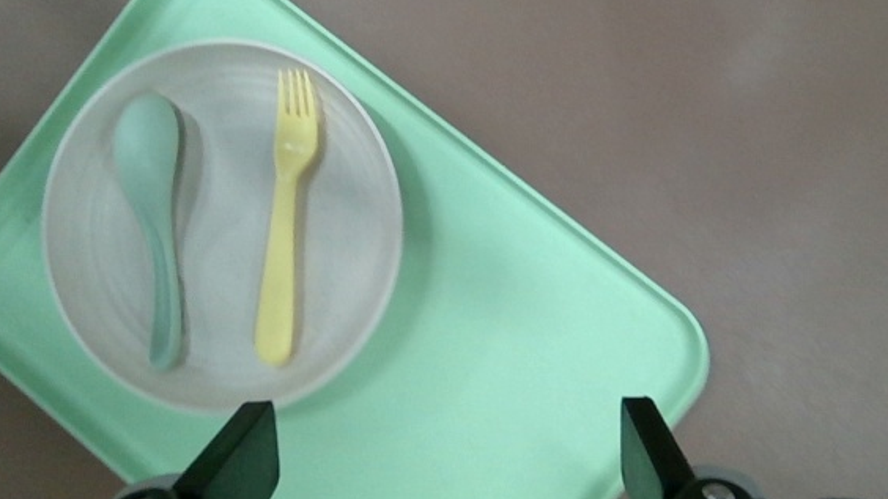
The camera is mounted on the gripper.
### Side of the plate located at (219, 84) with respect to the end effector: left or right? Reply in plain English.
Compared with the jaws, the plate located at (219, 84) is off to the left.

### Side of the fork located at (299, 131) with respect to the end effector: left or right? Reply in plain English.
Compared with the jaws, the fork located at (299, 131) is off to the left.

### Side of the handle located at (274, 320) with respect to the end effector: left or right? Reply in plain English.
Compared with the jaws, the handle located at (274, 320) is off to the left.

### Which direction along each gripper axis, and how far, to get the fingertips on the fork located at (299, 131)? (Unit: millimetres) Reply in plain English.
Using the gripper's own axes, the move from the fingertips to the fork located at (299, 131) is 90 millimetres left, 73 millimetres up and 173 millimetres forward.

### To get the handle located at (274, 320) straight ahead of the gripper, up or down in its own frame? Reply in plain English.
In the end effector's frame, the vertical direction toward the handle located at (274, 320) is down.

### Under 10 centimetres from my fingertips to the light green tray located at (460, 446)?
Nope

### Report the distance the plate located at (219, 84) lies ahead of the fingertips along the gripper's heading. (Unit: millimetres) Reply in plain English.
The approach-axis offset between the TCP and the plate located at (219, 84) is 182 millimetres.

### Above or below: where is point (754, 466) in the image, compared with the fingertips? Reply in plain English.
Point (754, 466) appears below the fingertips in the image.

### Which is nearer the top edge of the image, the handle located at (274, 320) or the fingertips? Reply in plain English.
The handle located at (274, 320) is closer to the top edge than the fingertips.

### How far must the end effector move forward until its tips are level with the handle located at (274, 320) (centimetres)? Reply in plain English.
To be level with the handle located at (274, 320), the gripper must still advance 16.5 centimetres.

